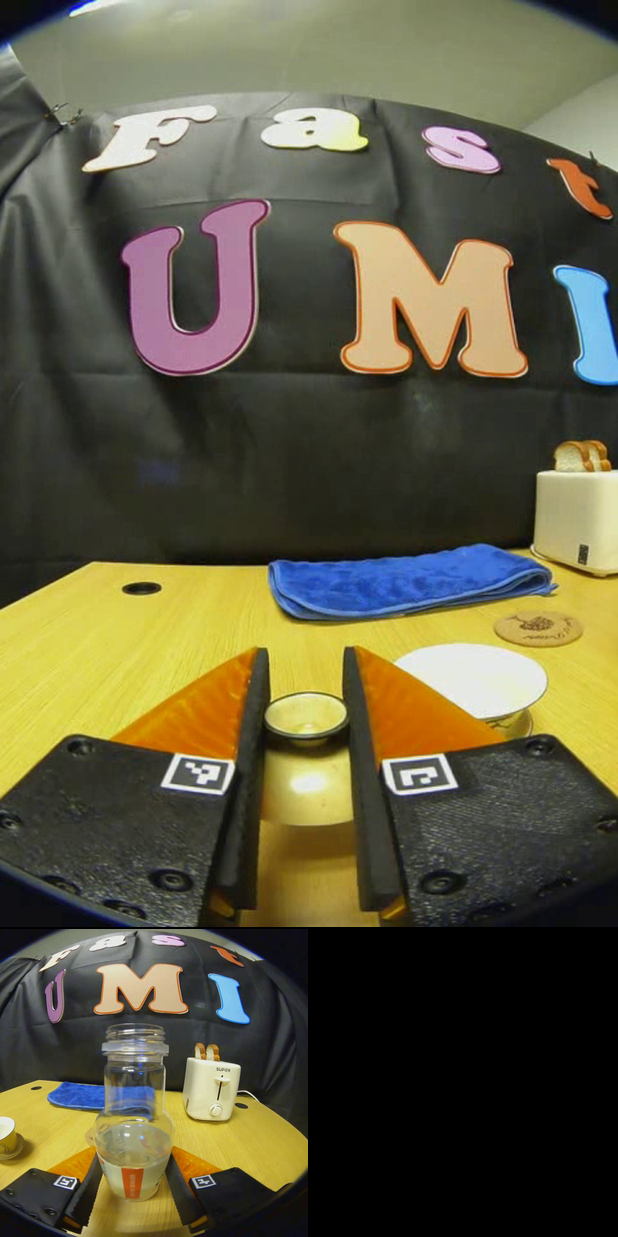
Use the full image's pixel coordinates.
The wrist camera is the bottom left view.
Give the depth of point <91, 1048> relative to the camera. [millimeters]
491 mm.
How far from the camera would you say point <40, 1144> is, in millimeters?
155 mm.
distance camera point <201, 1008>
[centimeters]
42.1 cm.
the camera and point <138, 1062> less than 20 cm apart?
Yes.
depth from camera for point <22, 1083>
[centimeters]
47.5 cm.
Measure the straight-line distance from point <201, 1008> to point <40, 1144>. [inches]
25.1 in.
